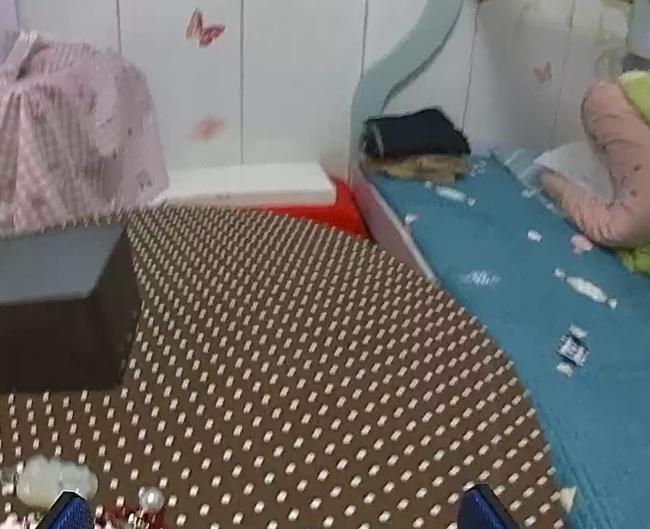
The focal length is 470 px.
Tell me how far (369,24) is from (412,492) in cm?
162.3

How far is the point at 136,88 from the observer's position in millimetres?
1329

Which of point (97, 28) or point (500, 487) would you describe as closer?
point (500, 487)

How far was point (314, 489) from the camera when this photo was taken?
21.3 cm

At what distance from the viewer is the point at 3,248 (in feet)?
0.918

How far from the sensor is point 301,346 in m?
0.309

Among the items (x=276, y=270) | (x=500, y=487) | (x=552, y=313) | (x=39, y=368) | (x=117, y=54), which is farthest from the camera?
(x=117, y=54)

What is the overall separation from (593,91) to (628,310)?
78.2 centimetres

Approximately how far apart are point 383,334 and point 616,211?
1181 millimetres

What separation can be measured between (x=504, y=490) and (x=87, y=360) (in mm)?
245

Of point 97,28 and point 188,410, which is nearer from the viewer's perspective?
point 188,410

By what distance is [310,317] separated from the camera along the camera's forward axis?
338 mm

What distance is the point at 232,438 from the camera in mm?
237

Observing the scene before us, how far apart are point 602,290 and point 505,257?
0.862 ft

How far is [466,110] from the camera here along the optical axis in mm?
1705

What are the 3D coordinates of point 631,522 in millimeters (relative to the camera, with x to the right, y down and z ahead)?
(435, 315, 482)

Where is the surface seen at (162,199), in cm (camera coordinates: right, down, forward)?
(-48.1, -21.0, 138.1)

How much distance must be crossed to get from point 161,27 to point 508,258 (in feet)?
4.201

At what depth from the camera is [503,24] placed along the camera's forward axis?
1.549 meters

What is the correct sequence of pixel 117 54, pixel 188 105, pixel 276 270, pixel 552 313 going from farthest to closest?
1. pixel 188 105
2. pixel 117 54
3. pixel 552 313
4. pixel 276 270

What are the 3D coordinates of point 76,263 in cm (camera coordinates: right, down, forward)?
(-14.7, -0.6, 25.8)

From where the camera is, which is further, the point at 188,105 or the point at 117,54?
the point at 188,105

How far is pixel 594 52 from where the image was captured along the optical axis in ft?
5.278
